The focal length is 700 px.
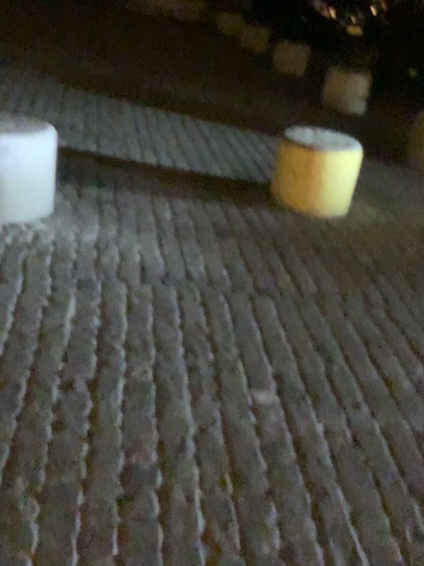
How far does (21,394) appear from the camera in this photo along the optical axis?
220cm

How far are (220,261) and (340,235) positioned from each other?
36.3 inches

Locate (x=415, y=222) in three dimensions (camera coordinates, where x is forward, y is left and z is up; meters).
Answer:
(4.46, -1.30, 0.39)

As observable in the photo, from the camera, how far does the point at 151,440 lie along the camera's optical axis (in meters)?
2.09

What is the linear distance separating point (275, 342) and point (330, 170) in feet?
5.38

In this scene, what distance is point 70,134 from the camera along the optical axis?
4.85m

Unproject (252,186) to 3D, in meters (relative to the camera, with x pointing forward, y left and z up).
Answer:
(4.54, -0.27, 0.63)

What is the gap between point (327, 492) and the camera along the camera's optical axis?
1998mm

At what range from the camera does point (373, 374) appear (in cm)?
263

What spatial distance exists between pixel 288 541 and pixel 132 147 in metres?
3.48

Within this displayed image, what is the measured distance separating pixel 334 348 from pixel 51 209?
168cm

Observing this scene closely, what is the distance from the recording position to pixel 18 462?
6.29 ft

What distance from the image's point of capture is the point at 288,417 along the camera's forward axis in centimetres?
230

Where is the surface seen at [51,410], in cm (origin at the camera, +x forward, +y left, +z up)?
(215, 49, -39)

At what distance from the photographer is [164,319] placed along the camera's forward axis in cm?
280

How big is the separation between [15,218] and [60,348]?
1.15m

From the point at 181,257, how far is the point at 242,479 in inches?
62.0

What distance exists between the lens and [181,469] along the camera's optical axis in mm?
1991
